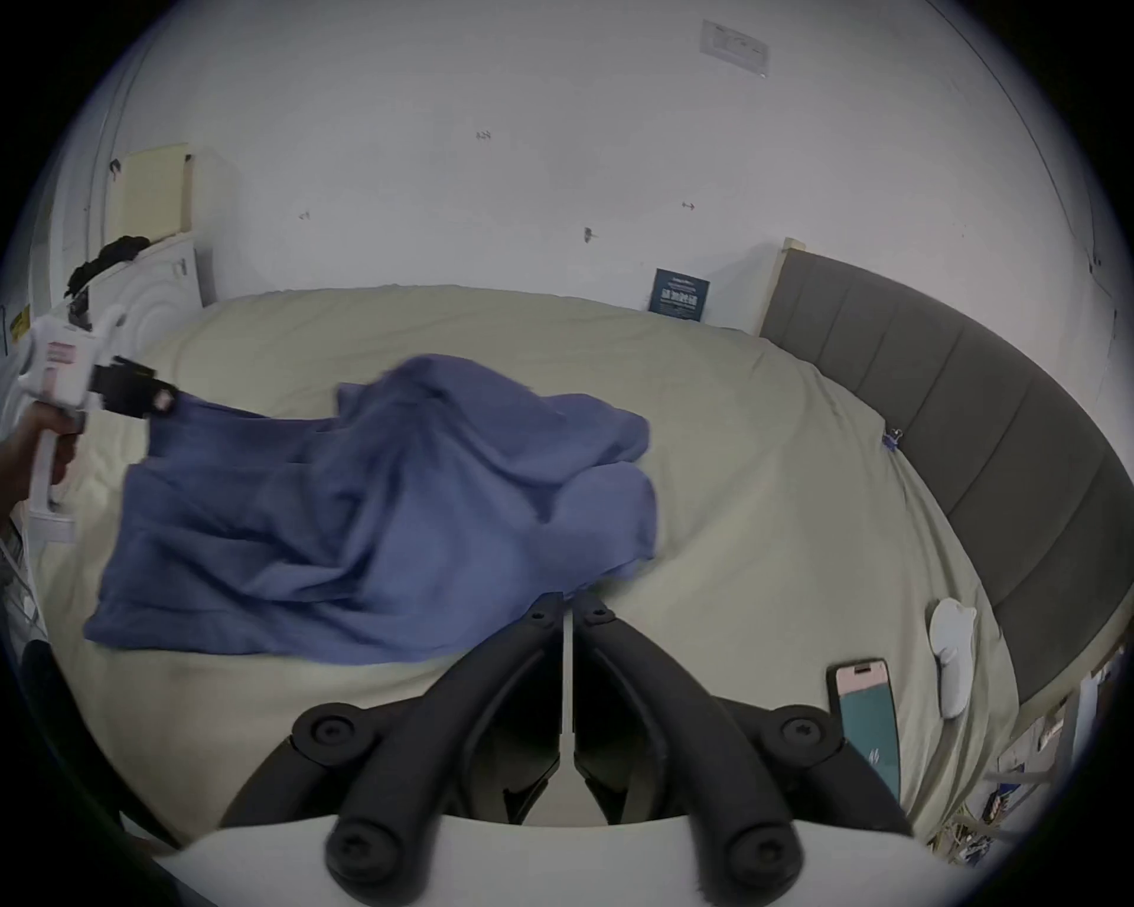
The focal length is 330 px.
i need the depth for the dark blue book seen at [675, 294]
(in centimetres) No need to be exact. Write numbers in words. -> ninety-three centimetres
